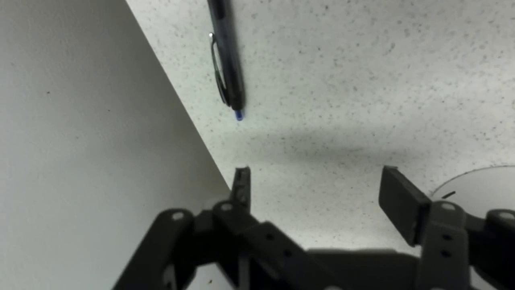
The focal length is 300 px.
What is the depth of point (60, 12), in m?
0.223
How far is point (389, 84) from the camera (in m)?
0.163
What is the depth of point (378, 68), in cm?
15.8
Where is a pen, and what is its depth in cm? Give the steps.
Pixel: (229, 64)
Edge pixels: (212, 62), (240, 57)
Size in the image = sqrt((240 - 212)^2 + (62 - 57)^2) = 28 px
Actual size: about 1.8 cm
Depth = focal length * actual size / size in the image = 300 * 1.8 / 28 = 19.3 cm
